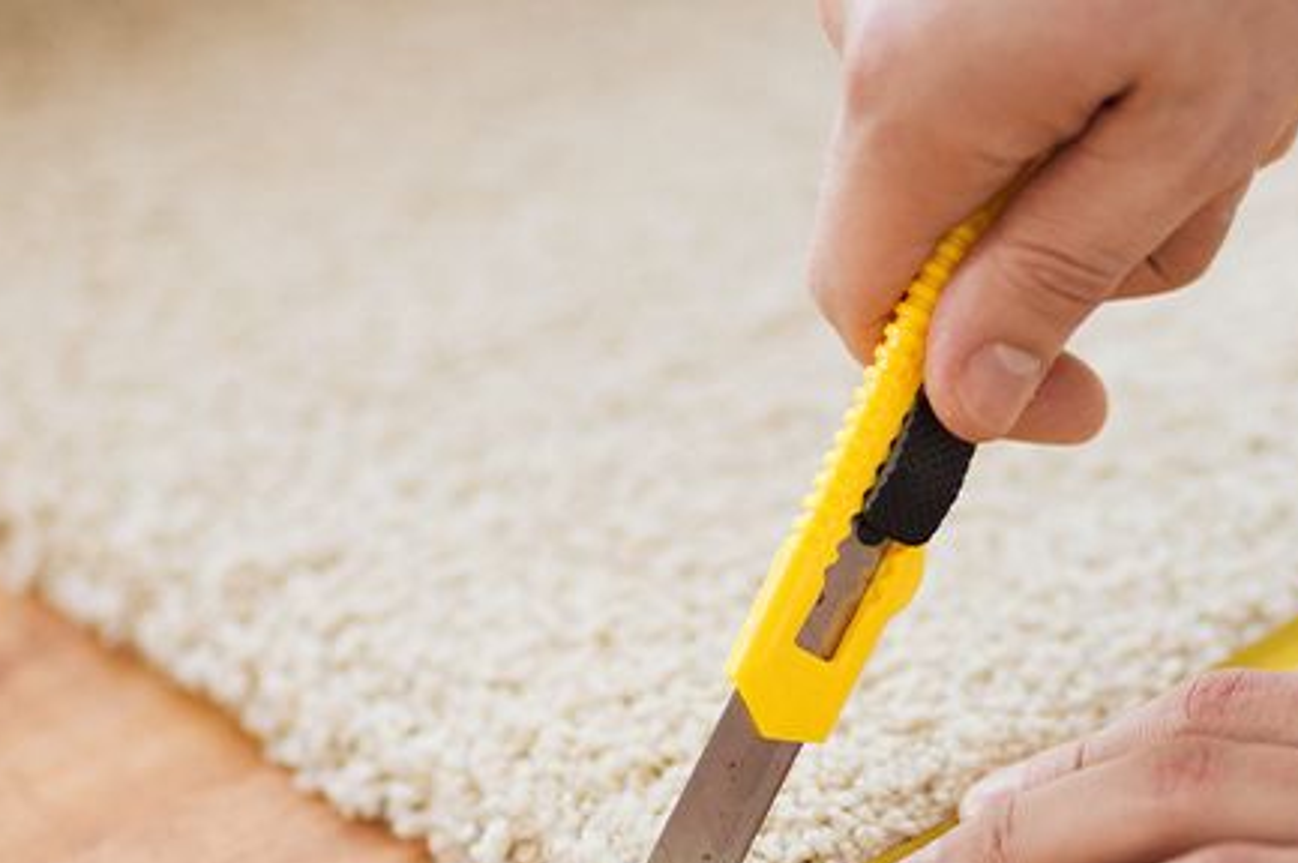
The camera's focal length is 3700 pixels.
For this image, determine the depth of the metal blade near column 729, row 795. Answer: It's about 0.497 meters away.
How far is the black rubber grip near column 915, row 480 from where the picture was taken? Answer: 0.485 meters, roughly.
Looking at this photo, would you say the surface at column 280, row 331 is nearer to the camera than the surface at column 292, row 654? Answer yes or no. Answer: no
Distance of the surface at column 523, row 283 from the lens? Answer: The camera is 0.707 meters from the surface at column 523, row 283.
From where this photo was taken, how far away is the surface at column 1248, row 615? Answer: Close to 0.570 meters.
